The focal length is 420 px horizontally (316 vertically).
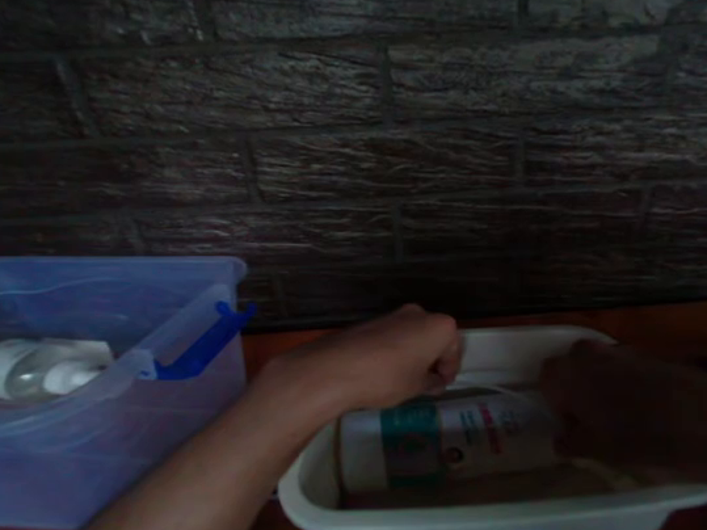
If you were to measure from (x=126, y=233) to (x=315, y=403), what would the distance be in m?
0.416

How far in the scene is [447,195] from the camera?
0.474 metres

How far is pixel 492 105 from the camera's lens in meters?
0.403

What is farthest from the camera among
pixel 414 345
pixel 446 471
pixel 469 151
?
pixel 469 151

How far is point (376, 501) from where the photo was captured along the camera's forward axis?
31.6 cm

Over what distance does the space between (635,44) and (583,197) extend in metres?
0.222

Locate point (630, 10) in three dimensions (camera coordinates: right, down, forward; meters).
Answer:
(0.273, -0.332, 0.328)

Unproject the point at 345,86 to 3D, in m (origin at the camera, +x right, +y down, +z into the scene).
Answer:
(-0.008, -0.246, 0.402)

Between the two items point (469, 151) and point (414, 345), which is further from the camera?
point (469, 151)

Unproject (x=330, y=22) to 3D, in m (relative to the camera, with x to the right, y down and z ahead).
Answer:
(-0.023, -0.312, 0.365)

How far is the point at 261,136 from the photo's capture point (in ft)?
1.454

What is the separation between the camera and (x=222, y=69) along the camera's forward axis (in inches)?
15.71

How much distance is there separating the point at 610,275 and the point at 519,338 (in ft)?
0.997

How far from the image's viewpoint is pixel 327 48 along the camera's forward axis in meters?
0.381

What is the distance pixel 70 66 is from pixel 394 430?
52.1 cm

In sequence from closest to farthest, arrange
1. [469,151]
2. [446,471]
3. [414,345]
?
1. [414,345]
2. [446,471]
3. [469,151]

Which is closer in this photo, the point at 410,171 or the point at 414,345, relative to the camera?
the point at 414,345

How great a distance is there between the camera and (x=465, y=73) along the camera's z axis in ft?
1.263

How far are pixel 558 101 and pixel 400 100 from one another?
174mm

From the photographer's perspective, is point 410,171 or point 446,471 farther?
point 410,171

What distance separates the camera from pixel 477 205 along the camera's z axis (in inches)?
18.90

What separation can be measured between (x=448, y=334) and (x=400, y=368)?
0.178 feet

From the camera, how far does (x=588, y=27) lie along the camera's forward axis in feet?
1.129
